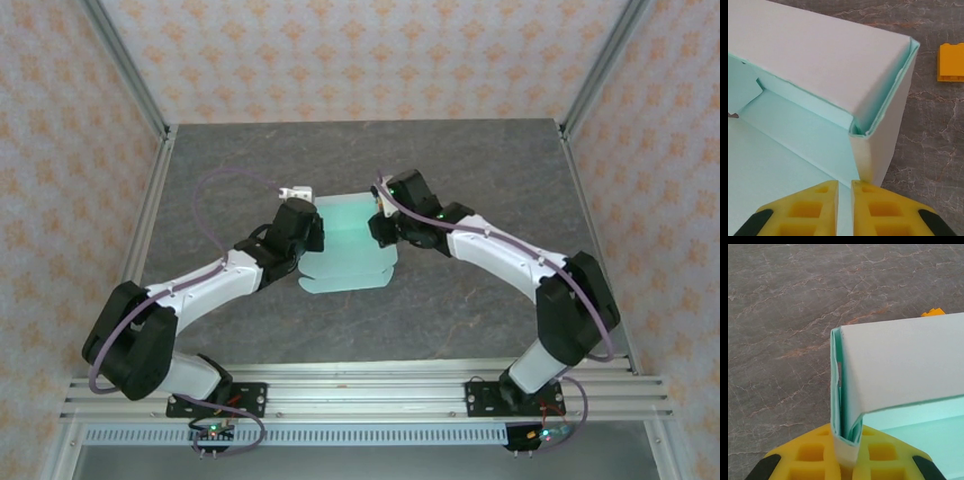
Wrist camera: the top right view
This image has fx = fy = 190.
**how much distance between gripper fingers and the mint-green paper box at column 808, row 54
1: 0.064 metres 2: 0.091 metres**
1

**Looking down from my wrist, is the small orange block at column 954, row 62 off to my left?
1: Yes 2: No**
2

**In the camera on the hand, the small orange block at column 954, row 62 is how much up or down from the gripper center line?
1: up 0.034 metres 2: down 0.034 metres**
1

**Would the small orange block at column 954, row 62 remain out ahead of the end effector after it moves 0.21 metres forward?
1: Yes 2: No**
2

